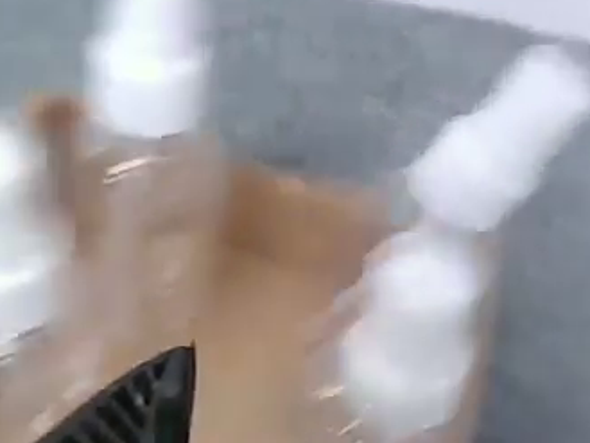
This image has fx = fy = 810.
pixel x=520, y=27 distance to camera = 472 millimeters.
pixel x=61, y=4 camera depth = 433 millimeters.
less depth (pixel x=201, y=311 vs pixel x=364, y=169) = Pixel x=201, y=311.
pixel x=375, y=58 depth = 450 millimeters.
